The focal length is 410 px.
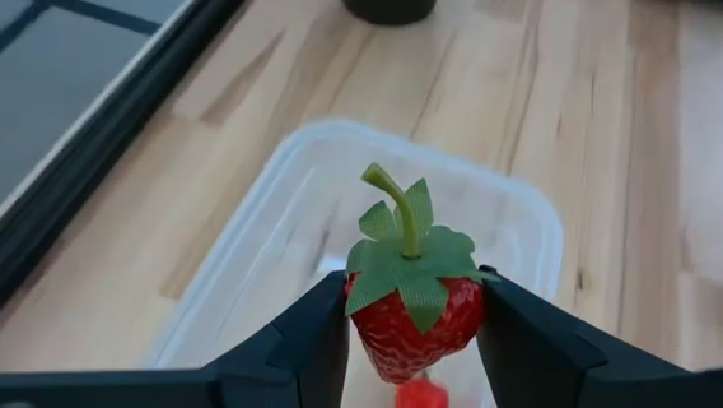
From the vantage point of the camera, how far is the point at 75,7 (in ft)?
5.211

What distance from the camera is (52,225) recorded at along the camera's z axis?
0.238m

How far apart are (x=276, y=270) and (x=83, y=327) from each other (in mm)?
104

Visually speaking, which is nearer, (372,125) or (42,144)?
(372,125)

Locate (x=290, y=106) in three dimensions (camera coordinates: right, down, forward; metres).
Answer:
(-0.050, -0.069, 0.296)

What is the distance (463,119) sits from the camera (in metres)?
0.295

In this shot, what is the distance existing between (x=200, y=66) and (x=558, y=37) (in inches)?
11.28

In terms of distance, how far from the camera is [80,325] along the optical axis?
21.8 cm

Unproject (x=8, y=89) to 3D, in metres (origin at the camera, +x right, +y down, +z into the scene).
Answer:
(-1.148, -0.369, 1.368)

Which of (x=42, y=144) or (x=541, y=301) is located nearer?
(x=541, y=301)

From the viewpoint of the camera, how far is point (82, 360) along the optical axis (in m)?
0.210

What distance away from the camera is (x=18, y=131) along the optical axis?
1.295 metres

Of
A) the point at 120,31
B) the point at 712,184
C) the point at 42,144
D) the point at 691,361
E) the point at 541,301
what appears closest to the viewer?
the point at 541,301

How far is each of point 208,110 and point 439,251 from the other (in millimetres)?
245

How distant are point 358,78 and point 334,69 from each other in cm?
2.0

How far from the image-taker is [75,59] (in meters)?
1.444

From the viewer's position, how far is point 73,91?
1.371m

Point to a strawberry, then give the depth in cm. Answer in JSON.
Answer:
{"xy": [414, 313], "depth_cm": 8.3}
